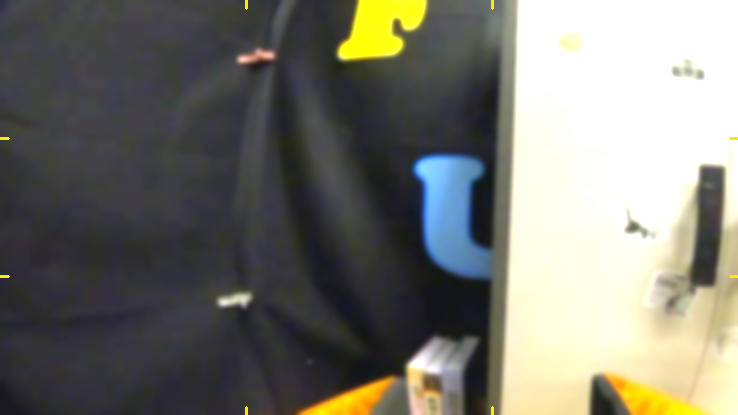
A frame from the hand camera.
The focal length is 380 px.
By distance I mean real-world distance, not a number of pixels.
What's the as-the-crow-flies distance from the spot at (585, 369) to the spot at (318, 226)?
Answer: The spot at (318, 226) lies at a distance from the spot at (585, 369) of about 746 mm.
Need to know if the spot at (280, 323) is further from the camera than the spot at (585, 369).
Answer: Yes.
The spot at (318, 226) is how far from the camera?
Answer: The spot at (318, 226) is at a depth of 980 mm.
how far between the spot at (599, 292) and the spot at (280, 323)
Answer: Straight-line distance, the spot at (599, 292) to the spot at (280, 323): 899 mm.
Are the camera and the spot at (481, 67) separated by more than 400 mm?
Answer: Yes.
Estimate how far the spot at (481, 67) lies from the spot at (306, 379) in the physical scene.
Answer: A straight line from the spot at (306, 379) to the spot at (481, 67) would be 1099 mm long.
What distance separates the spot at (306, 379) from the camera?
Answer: The spot at (306, 379) appears at a camera distance of 1049 mm.
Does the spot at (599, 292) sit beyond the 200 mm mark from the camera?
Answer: Yes.
